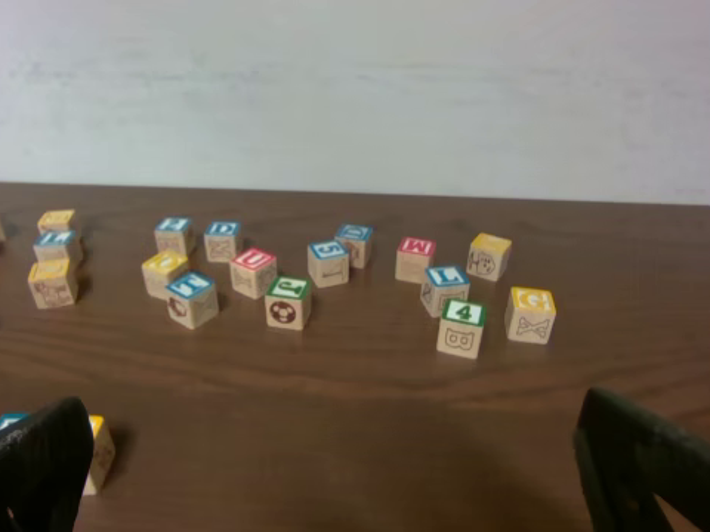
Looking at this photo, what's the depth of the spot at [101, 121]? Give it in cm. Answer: About 58.8 centimeters from the camera.
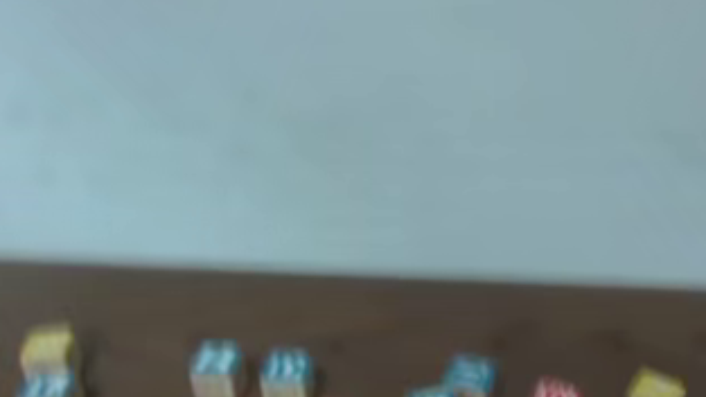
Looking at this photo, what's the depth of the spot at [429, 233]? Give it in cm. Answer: About 65.5 centimeters from the camera.
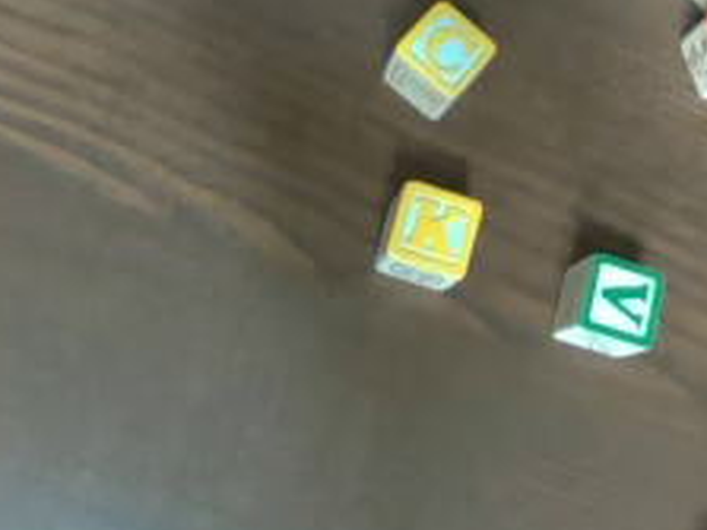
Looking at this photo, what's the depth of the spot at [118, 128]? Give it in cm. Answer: About 39.8 centimeters from the camera.
